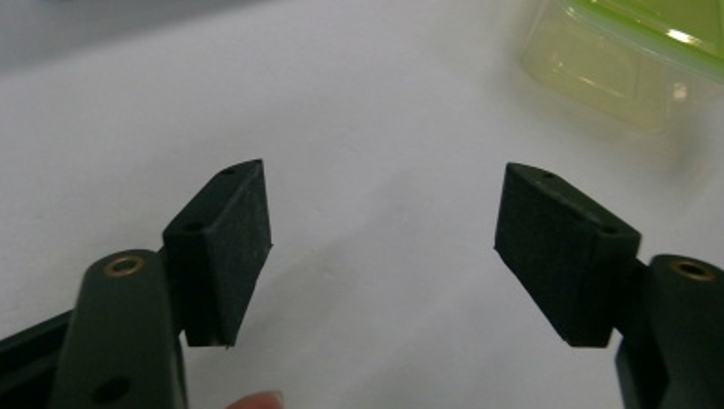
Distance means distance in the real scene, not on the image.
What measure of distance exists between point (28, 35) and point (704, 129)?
34.3cm

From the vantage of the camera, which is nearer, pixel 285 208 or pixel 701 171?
pixel 285 208

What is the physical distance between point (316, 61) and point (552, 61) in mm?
135

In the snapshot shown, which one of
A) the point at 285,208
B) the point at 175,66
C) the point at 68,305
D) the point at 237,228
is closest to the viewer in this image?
the point at 237,228

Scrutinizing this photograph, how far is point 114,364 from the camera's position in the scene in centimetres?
5.2

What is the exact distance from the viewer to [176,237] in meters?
0.072

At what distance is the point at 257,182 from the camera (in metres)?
0.099

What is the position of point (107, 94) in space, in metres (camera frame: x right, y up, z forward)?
(-0.103, 0.044, 0.158)

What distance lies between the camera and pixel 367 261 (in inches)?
5.68

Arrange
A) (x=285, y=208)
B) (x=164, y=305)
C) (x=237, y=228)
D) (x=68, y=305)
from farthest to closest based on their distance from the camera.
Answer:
(x=285, y=208) → (x=68, y=305) → (x=237, y=228) → (x=164, y=305)

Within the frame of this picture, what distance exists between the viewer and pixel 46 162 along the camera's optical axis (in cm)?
13.8

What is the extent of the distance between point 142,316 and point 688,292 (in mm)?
88

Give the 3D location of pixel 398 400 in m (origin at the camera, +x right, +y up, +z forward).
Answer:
(0.011, -0.060, 0.123)

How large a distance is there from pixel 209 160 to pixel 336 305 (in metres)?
0.073

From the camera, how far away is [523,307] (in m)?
0.148

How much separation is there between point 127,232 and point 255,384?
0.216 ft

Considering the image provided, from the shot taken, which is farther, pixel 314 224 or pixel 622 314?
pixel 314 224

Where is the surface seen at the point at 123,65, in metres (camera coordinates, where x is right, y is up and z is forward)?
(-0.102, 0.059, 0.167)

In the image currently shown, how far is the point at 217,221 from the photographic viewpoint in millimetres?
76

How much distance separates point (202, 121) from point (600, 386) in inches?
6.99

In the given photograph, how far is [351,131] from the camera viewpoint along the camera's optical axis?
0.174 m

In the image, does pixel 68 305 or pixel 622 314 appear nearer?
pixel 622 314

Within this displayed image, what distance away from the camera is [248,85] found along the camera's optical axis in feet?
0.575
